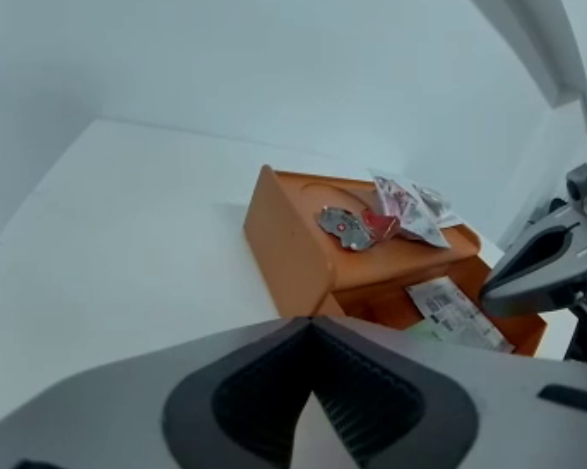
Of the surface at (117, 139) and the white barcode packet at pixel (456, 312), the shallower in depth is the white barcode packet at pixel (456, 312).
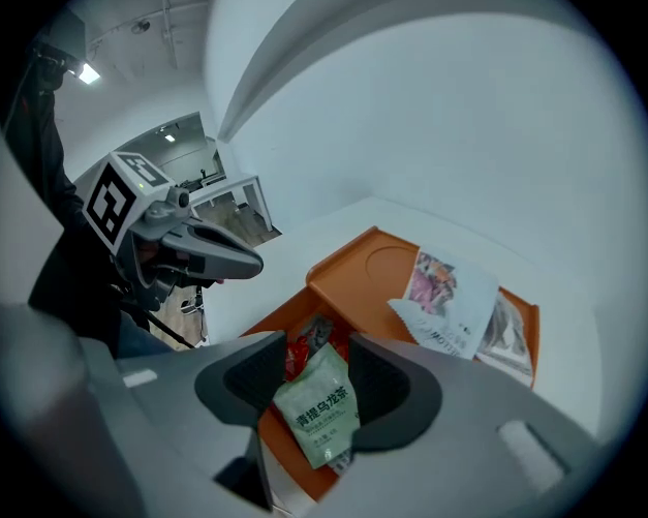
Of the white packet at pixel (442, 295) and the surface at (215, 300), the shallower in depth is the white packet at pixel (442, 295).
